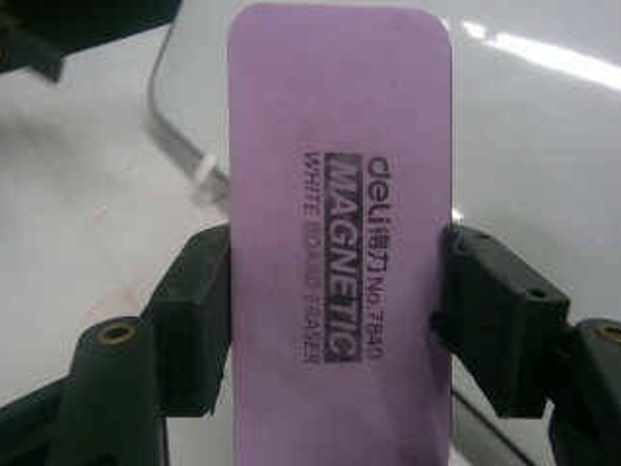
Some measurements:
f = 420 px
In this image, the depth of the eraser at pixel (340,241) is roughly 9 cm.
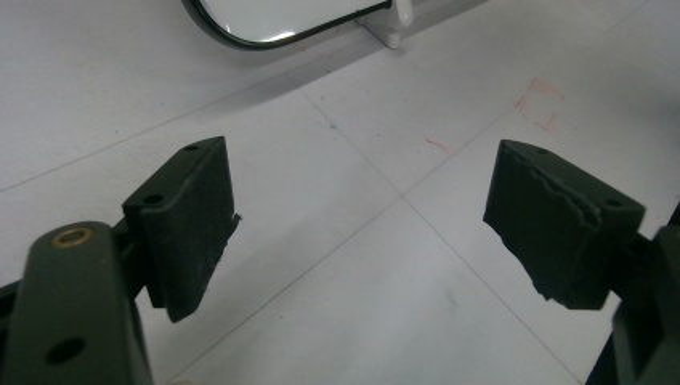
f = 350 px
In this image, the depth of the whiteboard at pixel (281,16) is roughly 16 cm.
